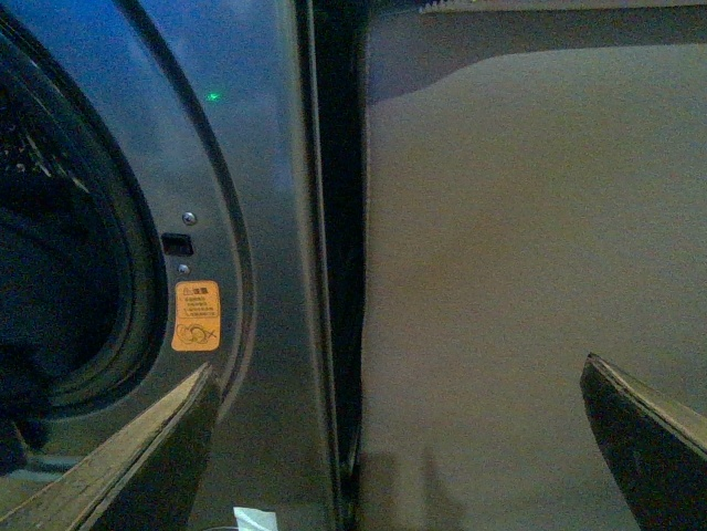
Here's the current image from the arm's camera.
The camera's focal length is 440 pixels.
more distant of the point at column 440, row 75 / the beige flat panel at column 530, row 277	The beige flat panel at column 530, row 277.
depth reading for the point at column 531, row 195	0.236 m.
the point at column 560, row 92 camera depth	0.211 m.
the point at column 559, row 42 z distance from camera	0.202 m.
